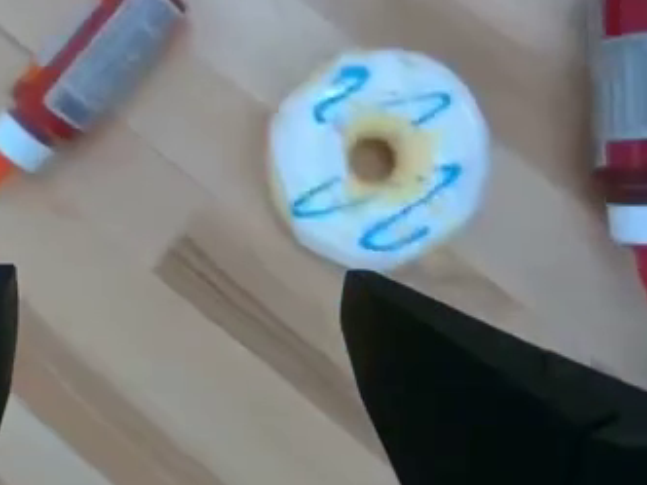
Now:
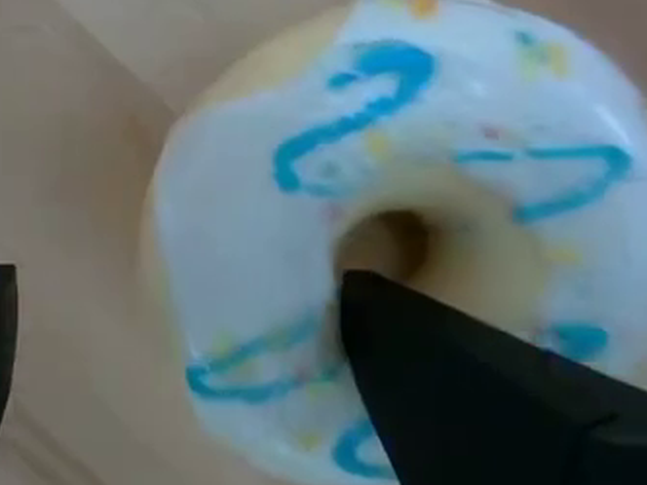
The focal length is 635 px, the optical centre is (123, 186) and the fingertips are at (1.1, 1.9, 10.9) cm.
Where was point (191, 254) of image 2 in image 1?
[284, 150]
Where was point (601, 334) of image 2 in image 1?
[458, 166]
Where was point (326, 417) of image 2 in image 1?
[353, 224]
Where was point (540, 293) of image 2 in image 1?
[430, 153]
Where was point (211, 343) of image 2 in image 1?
[297, 191]
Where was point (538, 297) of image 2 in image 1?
[430, 155]
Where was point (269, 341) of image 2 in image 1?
[321, 187]
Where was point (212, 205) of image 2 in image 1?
[290, 131]
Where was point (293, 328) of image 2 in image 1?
[330, 178]
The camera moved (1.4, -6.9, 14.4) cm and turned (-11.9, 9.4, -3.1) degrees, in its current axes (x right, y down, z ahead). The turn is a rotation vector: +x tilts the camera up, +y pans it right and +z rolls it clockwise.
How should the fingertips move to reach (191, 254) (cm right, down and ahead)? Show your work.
Same point in image 1: (284, 150)
Lens distortion: small
Without the rotation = (284, 150) rotated by (11.9, -9.4, 3.1) degrees = (185, 23)
Parallax in y = 23 - 254 = -231 px
Pixels from centre = 23 - 186 = -163 px
Depth = (focal length * move down - pixels from centre * move ahead) / parallax = (635 * (-6.9) - (-163) * 14.4) / (-231) = (-4381.5 - (-2347.2)) / (-231) = -2034.3 / (-231) = 8.8 cm
Right of the camera = (x - centre x) * depth / focal length = (191 - 123) * 8.8 / 635 = 0.9 cm
Down from the camera = (y - centre y) * depth / focal length = (254 - 186) * 8.8 / 635 = 0.9 cm
Offset = (right, down, depth) - fingertips = (0.9, 0.9, 8.8) - (1.1, 1.9, 10.9) = (-0.2, -1.0, -2.1) cm
Would closing now pinch that exact spot? maybe
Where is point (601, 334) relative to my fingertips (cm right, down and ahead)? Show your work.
Same point in image 1: (458, 166)
Lens distortion: small
Without the rotation = (458, 166) rotated by (11.9, -9.4, 3.1) degrees = (345, 52)
Parallax in y = 52 - 334 = -282 px
Pixels from centre = 52 - 186 = -134 px
Depth = (focal length * move down - pixels from centre * move ahead) / parallax = (635 * (-6.9) - (-134) * 14.4) / (-282) = (-4381.5 - (-1929.6)) / (-282) = -2451.9 / (-282) = 8.7 cm
Right of the camera = (x - centre x) * depth / focal length = (601 - 123) * 8.7 / 635 = 6.5 cm
Down from the camera = (y - centre y) * depth / focal length = (334 - 186) * 8.7 / 635 = 2.0 cm
Offset = (right, down, depth) - fingertips = (6.5, 2.0, 8.7) - (1.1, 1.9, 10.9) = (5.4, 0.1, -2.2) cm
Would closing now pinch that exact spot? no
